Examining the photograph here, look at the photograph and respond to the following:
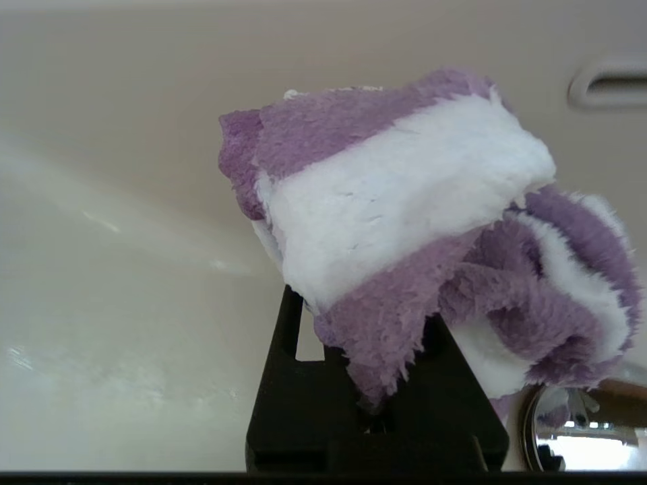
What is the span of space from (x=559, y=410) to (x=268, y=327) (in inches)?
5.05

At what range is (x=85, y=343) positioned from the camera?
0.639 ft

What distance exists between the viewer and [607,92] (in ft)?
0.481

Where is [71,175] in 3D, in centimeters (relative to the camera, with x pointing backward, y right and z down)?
(-19.3, -11.4, -3.1)

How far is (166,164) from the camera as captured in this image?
0.185 meters

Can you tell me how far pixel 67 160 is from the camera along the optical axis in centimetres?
18.8

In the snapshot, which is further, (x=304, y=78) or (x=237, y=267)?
(x=237, y=267)

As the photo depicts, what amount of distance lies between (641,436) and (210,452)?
0.557 ft

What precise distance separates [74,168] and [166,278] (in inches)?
2.57

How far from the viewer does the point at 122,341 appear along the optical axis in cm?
19.9

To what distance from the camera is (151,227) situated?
0.687 feet

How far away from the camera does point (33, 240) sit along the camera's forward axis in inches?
7.89

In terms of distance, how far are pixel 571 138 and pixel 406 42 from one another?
0.068 m

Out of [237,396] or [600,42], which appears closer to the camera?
[600,42]

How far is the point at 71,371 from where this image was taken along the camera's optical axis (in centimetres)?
18.8

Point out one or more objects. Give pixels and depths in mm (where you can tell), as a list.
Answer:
- bunched towel (413,221)
- drain plug (621,431): 170 mm

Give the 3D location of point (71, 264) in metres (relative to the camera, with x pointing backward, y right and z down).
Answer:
(-0.205, -0.122, 0.011)
